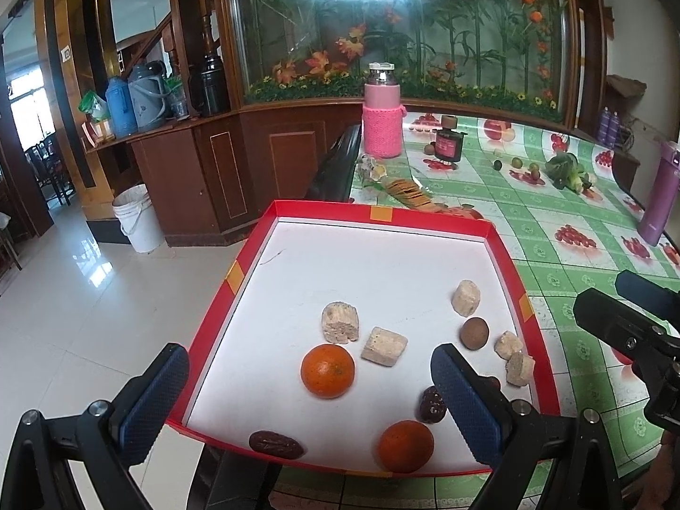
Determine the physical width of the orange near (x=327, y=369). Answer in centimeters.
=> Probably around 3.4 cm.
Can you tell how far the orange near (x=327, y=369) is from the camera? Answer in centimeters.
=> Roughly 16.7 cm.
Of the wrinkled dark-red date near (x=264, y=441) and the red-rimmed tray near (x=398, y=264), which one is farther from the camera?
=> My answer is the red-rimmed tray.
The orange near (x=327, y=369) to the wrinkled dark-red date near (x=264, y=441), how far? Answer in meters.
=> Estimated: 0.059 m.
